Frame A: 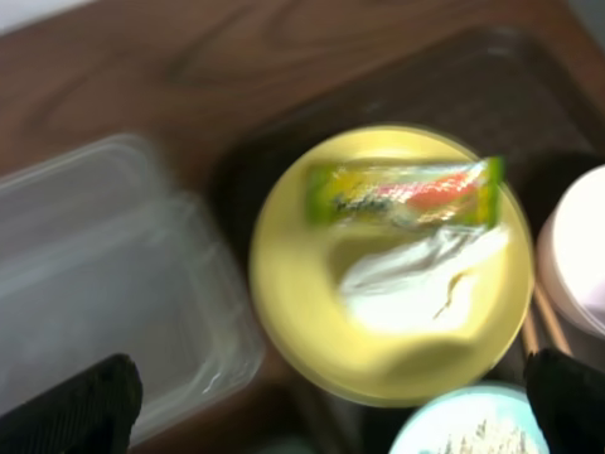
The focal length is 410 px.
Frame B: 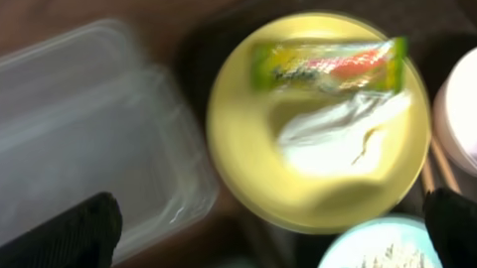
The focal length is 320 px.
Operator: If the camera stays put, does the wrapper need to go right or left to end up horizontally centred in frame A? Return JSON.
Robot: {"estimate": "left"}
